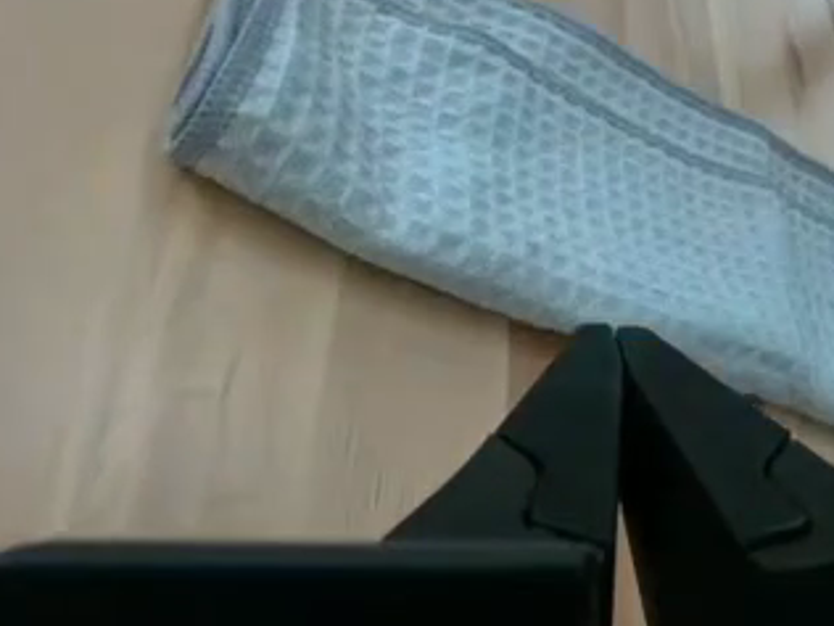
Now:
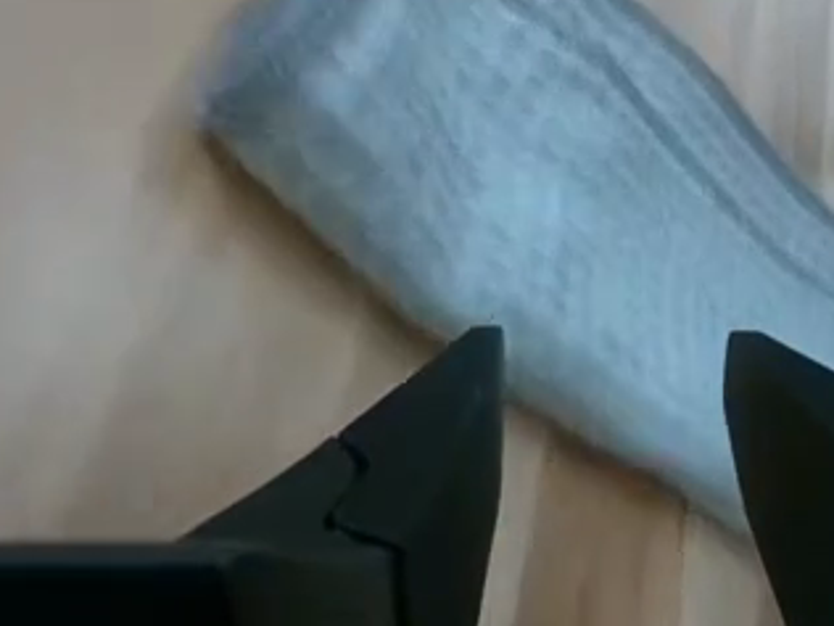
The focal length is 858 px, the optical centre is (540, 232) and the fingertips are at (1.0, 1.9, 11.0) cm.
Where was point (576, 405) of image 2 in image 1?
[520, 297]
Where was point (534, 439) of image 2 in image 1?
[497, 331]
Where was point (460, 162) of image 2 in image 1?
[374, 136]
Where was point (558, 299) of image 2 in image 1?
[480, 220]
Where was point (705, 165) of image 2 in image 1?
[591, 95]
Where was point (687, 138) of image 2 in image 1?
[569, 78]
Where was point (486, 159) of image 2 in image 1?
[396, 130]
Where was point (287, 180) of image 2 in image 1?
[246, 180]
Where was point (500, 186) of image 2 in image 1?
[412, 146]
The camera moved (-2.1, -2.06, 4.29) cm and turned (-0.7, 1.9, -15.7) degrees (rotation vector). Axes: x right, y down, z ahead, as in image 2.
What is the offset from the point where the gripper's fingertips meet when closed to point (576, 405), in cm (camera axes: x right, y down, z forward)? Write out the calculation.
Same point in image 1: (520, 297)
Lens distortion: small
With the camera's turn undone = (520, 297) rotated by (0.7, -1.9, 15.7) degrees = (476, 275)
Disparity in y = 275 − 405 = -130 px
Pixels from centre = 275 − 232 = 43 px
Depth = (focal length × move down − pixels from centre × move ahead) ÷ disparity = (858 × (-2.06) − 43 × 4.29) ÷ (-130) = (-1767.48 − 184.47) ÷ (-130) = -1951.95 ÷ (-130) = 15.0 cm
Right of the camera = (x − centre x) × depth ÷ focal length = (576 − 540) × 15.0 ÷ 858 = 0.6 cm
Down from the camera = (y − centre y) × depth ÷ focal length = (405 − 232) × 15.0 ÷ 858 = 3.0 cm
Offset = (right, down, depth) − fingertips = (0.6, 3.0, 15.0) − (1.0, 1.9, 11.0) = (-0.4, 1.1, 4.0) cm
Between the fingers? no
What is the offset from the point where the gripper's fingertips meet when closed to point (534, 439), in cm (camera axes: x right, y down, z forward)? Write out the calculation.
Same point in image 1: (497, 331)
Lens distortion: small
With the camera's turn undone = (497, 331) rotated by (0.7, -1.9, 15.7) degrees = (445, 302)
Disparity in y = 302 − 439 = -137 px
Pixels from centre = 302 − 232 = 70 px
Depth = (focal length × move down − pixels from centre × move ahead) ÷ disparity = (858 × (-2.06) − 70 × 4.29) ÷ (-137) = (-1767.48 − 300.3) ÷ (-137) = -2067.78 ÷ (-137) = 15.1 cm
Right of the camera = (x − centre x) × depth ÷ focal length = (534 − 540) × 15.1 ÷ 858 = -0.1 cm
Down from the camera = (y − centre y) × depth ÷ focal length = (439 − 232) × 15.1 ÷ 858 = 3.6 cm
Offset = (right, down, depth) − fingertips = (-0.1, 3.6, 15.1) − (1.0, 1.9, 11.0) = (-1.1, 1.7, 4.1) cm
Between the fingers? no
